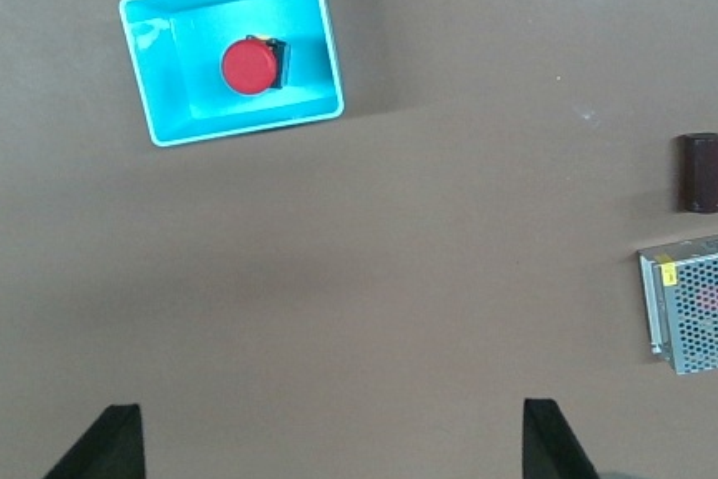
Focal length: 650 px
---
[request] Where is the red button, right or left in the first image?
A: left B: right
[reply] A
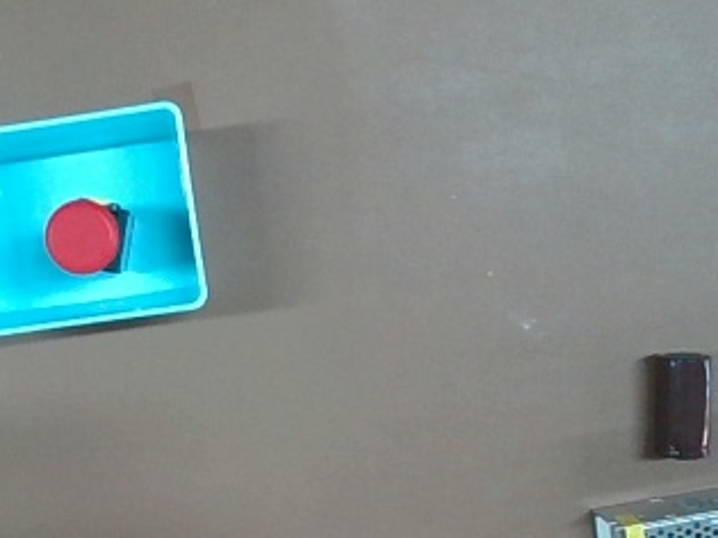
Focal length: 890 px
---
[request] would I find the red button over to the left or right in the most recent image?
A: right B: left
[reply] B
